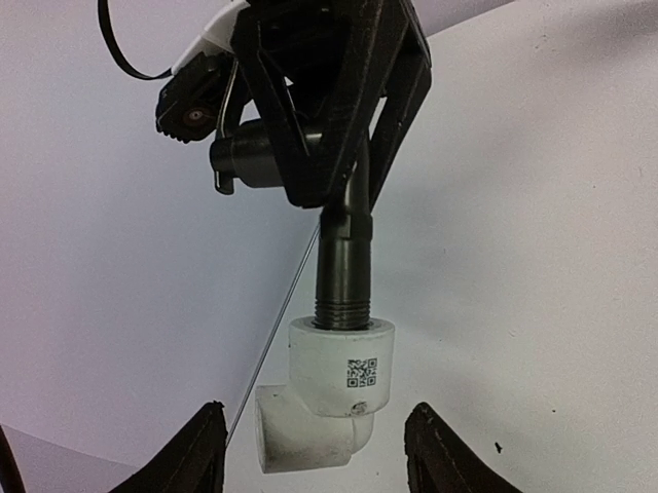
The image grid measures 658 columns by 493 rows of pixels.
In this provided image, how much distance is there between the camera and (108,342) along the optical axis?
1.838 feet

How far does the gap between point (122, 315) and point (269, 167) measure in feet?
1.929

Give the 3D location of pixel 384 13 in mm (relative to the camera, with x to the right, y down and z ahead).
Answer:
(20, -71, 93)

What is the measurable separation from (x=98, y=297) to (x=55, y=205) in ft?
0.605

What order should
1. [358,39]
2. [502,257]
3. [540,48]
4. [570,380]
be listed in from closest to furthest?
[358,39] < [570,380] < [502,257] < [540,48]

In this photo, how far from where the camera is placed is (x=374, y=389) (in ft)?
0.338

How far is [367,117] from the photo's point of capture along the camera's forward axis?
10.1 centimetres

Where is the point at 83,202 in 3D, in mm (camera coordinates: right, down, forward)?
(-418, -67, 523)

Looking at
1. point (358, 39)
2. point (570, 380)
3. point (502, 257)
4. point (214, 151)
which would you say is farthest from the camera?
point (502, 257)

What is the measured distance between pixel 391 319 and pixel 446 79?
42.1 cm

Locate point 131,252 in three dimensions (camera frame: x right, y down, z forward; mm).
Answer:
(-342, 21, 573)

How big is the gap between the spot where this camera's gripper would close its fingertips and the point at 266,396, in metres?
0.024

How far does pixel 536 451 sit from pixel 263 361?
1.788ft

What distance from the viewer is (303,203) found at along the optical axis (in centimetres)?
10.7

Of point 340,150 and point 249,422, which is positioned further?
point 249,422

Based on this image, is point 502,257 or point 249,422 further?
point 249,422

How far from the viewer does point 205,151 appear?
0.622 meters

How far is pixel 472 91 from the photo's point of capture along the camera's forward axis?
0.477 m

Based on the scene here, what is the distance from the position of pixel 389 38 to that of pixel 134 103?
1.993ft

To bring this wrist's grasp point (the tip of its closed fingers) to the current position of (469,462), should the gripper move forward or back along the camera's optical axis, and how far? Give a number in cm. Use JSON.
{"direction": "back", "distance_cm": 3.3}

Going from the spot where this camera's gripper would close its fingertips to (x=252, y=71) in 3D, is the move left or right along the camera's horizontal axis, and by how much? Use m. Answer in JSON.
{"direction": "left", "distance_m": 0.025}

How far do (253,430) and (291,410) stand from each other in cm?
58.1

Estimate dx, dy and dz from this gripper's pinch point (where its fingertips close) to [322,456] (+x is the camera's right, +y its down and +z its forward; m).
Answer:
(0.000, 0.020, 0.008)

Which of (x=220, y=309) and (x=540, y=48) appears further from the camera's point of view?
(x=220, y=309)

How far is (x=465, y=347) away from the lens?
330 mm

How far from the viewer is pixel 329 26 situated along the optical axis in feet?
0.365

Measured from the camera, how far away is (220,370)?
670mm
